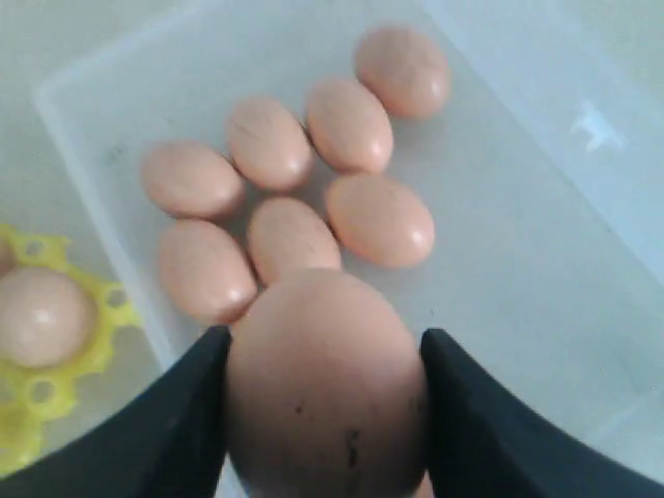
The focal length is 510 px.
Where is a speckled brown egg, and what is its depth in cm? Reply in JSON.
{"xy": [47, 311], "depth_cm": 22.4}
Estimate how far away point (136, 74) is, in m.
0.32
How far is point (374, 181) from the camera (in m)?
0.24
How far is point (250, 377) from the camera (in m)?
0.10
